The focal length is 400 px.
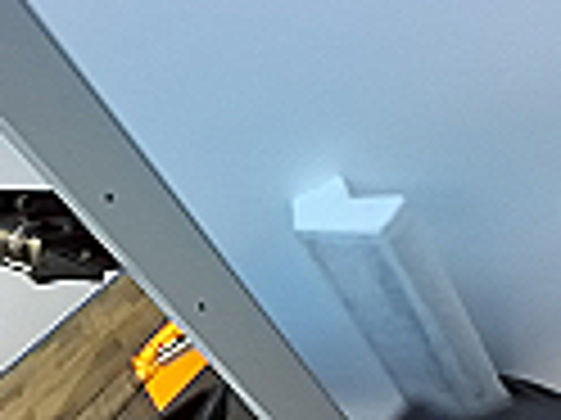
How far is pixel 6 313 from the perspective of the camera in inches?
81.09

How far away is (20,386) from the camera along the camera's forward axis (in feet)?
8.783

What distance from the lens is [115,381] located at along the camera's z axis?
6.974ft

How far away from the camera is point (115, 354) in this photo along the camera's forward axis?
2.363m

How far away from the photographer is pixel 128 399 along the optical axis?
1936 millimetres

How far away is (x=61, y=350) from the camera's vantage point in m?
2.817

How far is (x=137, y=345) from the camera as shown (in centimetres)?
229.7

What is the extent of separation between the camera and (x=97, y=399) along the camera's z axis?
208.1 cm

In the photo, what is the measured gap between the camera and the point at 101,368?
7.584 ft
